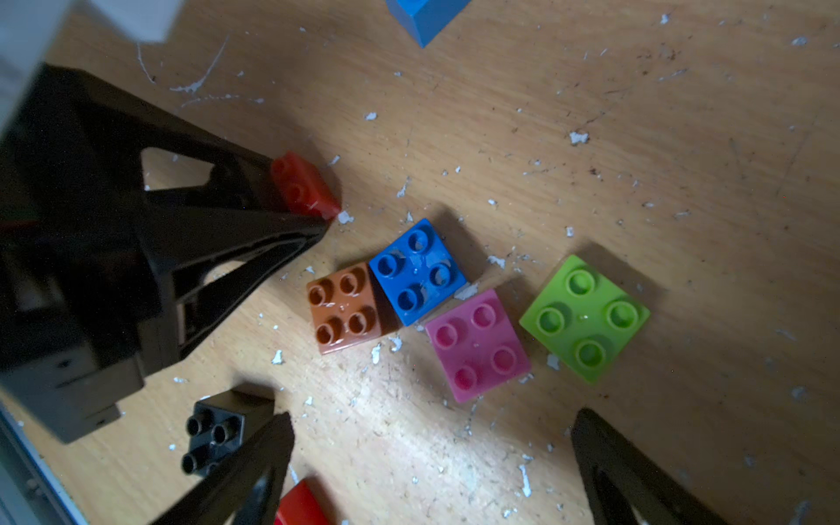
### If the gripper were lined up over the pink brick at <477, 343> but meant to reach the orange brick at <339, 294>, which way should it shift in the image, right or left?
Left.

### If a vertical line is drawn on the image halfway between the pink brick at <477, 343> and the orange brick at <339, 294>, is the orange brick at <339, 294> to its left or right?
Left.

